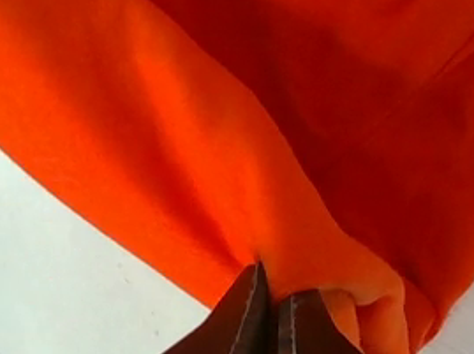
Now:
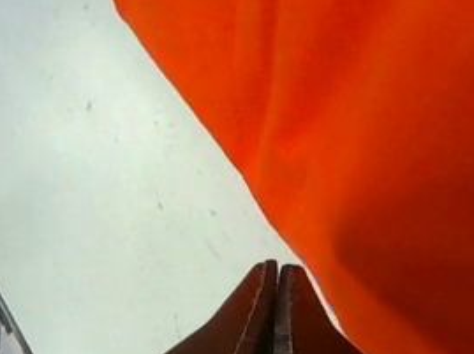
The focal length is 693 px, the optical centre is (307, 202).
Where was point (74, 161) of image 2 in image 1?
out of view
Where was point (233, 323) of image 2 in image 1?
on the gripper
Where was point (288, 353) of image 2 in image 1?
on the gripper
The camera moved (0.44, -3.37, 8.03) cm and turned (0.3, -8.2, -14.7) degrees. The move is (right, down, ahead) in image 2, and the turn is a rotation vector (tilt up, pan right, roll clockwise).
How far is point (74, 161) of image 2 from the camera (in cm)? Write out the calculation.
Same point in image 1: out of view, so can't triangulate
Estimated depth ≈ 34.0 cm
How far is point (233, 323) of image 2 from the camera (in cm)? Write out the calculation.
Same point in image 1: it moves with the camera, so can't triangulate
Estimated depth ≈ 10.5 cm
